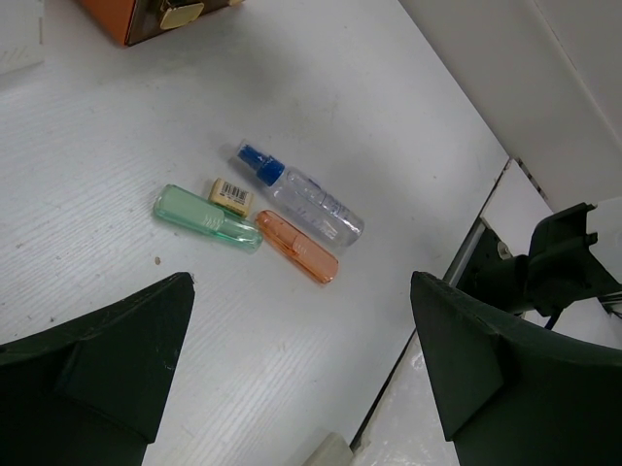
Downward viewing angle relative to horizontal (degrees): 51
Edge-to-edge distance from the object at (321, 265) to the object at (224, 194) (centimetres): 1
